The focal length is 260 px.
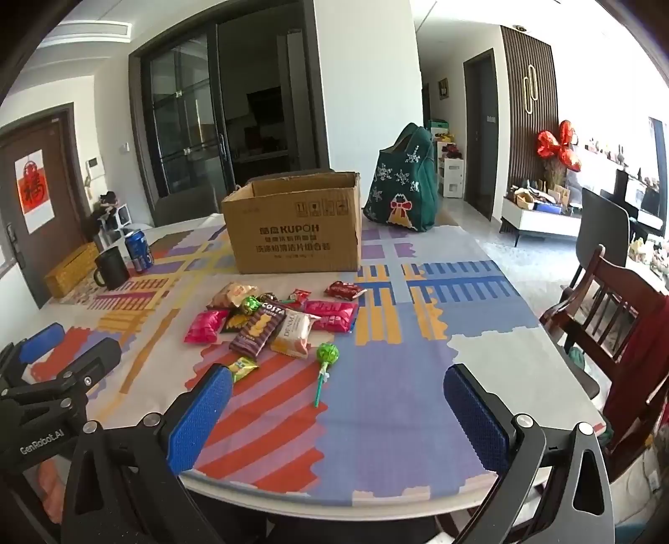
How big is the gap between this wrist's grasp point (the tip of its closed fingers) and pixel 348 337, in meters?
0.20

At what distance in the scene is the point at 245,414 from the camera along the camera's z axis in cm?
23.5

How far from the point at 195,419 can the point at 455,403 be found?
0.10m

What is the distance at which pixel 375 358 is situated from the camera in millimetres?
291

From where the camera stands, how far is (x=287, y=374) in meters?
0.28

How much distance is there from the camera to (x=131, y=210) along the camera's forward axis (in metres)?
1.67

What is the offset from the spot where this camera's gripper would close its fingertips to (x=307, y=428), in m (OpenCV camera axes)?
(-0.031, 0.098, 0.091)

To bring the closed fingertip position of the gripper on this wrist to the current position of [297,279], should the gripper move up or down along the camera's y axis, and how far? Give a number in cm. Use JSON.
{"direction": "up", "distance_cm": 5.2}

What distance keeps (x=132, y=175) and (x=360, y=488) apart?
247.5 centimetres

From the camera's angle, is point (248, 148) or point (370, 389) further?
point (248, 148)

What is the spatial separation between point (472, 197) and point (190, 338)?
3.85 meters

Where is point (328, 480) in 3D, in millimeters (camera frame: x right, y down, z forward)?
(-9, 162, 174)

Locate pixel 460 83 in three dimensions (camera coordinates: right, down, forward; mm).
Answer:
(1724, -2874, 2459)

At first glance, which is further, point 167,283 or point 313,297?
point 167,283

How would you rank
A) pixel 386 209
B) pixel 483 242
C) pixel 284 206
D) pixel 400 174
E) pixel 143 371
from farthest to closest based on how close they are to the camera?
1. pixel 483 242
2. pixel 386 209
3. pixel 400 174
4. pixel 284 206
5. pixel 143 371

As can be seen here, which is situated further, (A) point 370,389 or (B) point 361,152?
(B) point 361,152

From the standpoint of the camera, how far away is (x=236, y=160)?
3200 millimetres

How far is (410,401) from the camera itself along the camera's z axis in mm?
236

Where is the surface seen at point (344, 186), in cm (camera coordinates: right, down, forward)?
(1.3, -20.6, 49.5)

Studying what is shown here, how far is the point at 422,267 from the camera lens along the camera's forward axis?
0.45 meters

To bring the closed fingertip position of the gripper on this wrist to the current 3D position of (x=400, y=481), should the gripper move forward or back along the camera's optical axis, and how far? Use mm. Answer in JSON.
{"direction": "forward", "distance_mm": 38}

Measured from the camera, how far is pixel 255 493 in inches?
6.34

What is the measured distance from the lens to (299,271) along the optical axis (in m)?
0.46

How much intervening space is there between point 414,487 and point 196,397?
19.1cm

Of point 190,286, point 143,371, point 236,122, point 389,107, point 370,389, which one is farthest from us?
point 236,122

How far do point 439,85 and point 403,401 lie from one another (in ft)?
15.83

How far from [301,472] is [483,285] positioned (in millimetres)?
379
